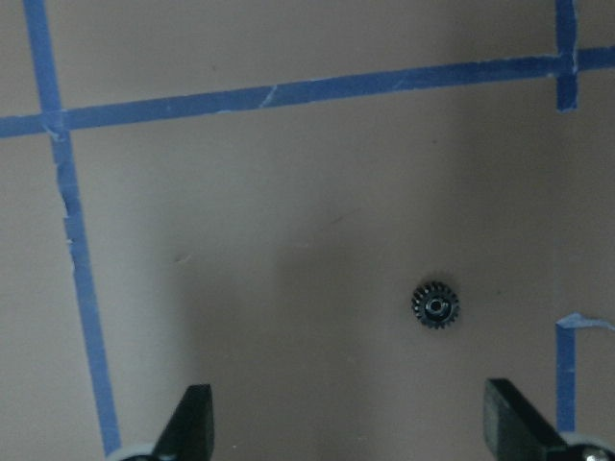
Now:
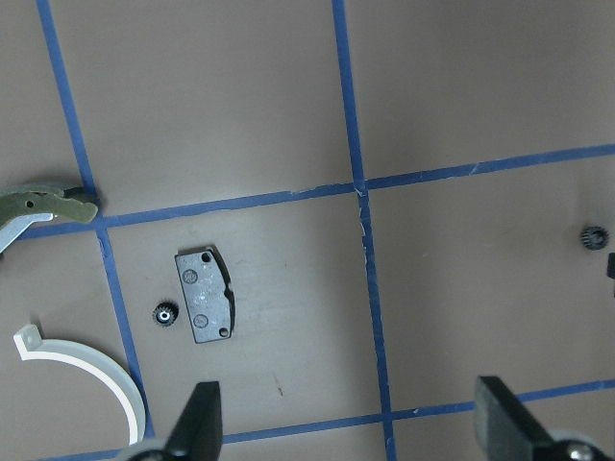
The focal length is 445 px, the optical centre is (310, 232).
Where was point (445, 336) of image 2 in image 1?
[230, 416]
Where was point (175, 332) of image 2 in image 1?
out of view
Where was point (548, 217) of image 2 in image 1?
[415, 198]
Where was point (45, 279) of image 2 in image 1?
out of view
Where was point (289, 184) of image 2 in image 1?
out of view
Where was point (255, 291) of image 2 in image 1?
out of view
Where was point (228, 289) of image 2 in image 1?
out of view
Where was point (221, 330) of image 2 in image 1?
out of view
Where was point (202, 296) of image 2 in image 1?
out of view
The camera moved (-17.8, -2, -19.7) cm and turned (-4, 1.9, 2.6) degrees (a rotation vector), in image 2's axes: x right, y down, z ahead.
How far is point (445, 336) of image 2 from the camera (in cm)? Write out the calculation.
Match in image 1: (230, 416)
Lens distortion: small
With the camera's turn undone = (230, 416) rotated by (4, -1.9, -2.6) degrees = (225, 385)
Parallax in x = 225 - 445 = -220 px
Pixels from centre = 225 - 310 = -85 px
Depth = (focal length × move right - pixels from centre × move ahead) / parallax = (445 × (-17.8) - (-85) × (-19.7)) / (-220) = (-7921 - 1674.5) / (-220) = -9595.5 / (-220) = 43.6 cm
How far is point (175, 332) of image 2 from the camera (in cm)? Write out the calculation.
Match in image 1: out of view, so can't triangulate
Depth by eye ≈ 42.8 cm
